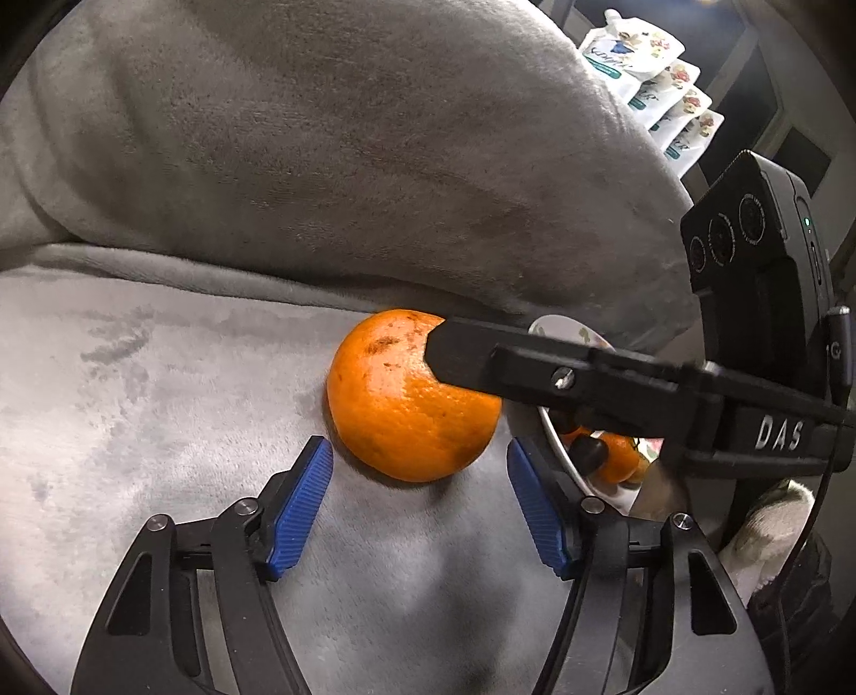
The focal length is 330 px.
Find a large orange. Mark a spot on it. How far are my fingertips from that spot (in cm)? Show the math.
Where the fingertips would meet: pixel (421, 441), depth ≈ 13.1 cm
Large orange: pixel (414, 428), depth ≈ 10.6 cm
Ahead = object depth - fingertip depth = 10.6 - 13.1 = -2.5 cm
Right of the fingertips ≈ -0.2 cm
Down from the fingertips ≈ -1.1 cm
Total distance = √(ahead² + right² + down²) = √((-2.5)² + (-0.2)² + (-1.1)²) = 2.7 cm
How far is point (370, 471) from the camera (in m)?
0.133
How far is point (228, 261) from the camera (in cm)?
14.9
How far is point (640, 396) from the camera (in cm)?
5.4
